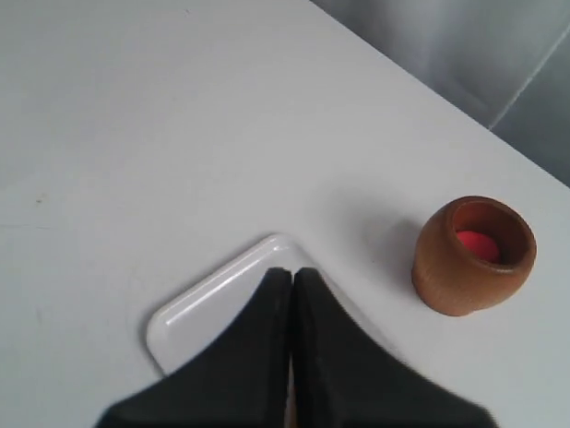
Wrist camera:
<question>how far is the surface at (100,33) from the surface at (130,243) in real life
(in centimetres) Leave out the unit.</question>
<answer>39.9</answer>
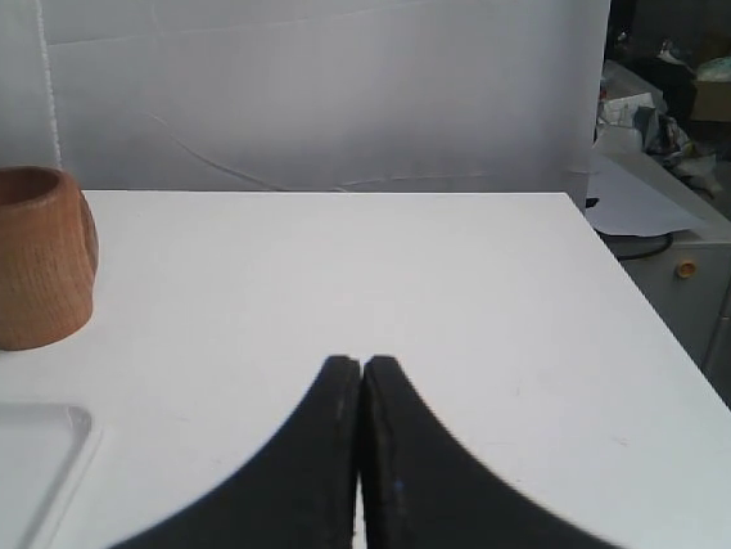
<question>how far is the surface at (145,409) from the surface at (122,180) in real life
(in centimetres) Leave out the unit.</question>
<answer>48.8</answer>
